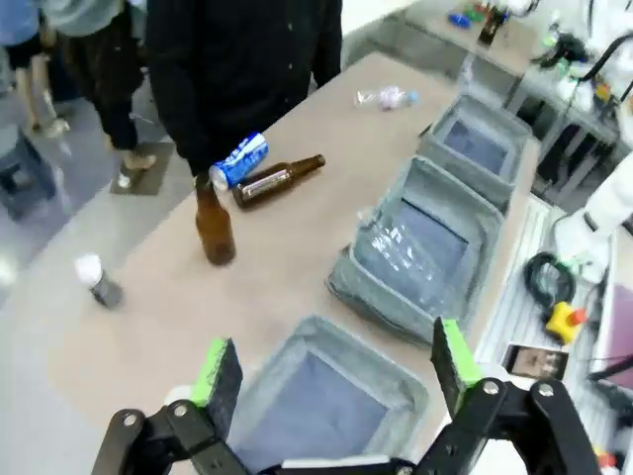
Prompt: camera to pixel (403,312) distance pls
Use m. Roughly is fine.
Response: It's 0.50 m away.

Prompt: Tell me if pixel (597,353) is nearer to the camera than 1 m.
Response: yes

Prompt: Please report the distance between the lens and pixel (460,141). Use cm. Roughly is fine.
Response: Roughly 83 cm from the viewpoint.

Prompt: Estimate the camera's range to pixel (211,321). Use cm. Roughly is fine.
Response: Roughly 55 cm from the viewpoint.

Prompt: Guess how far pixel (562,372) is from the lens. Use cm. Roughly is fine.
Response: Its depth is about 57 cm.

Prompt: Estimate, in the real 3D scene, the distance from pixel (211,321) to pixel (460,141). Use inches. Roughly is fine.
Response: Close to 28 in.

